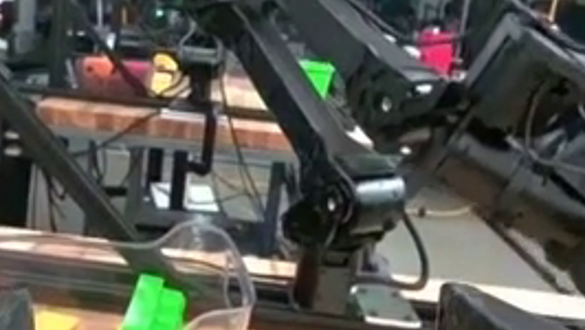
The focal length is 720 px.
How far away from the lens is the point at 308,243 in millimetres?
639

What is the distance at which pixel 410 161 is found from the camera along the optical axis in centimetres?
57.9

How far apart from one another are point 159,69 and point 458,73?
1474mm

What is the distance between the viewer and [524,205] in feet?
1.78

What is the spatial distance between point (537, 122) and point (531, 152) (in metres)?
0.02

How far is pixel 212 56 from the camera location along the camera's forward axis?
1.77 metres

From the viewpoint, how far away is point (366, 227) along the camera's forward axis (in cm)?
61.6

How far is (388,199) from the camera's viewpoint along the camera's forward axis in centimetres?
60.8

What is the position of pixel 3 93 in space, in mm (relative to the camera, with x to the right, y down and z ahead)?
(-241, -60, 573)

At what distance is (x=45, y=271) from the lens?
61.7 cm

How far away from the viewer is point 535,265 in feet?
11.25

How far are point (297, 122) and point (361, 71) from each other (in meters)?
0.08

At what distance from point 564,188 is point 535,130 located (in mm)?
48

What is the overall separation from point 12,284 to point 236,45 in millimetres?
307

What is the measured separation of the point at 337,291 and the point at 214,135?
3.173ft

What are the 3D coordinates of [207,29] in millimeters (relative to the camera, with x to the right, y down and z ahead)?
(-86, -134, 715)

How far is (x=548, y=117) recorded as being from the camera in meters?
0.53

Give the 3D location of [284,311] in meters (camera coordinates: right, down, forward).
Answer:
(-0.008, 0.131, 0.644)
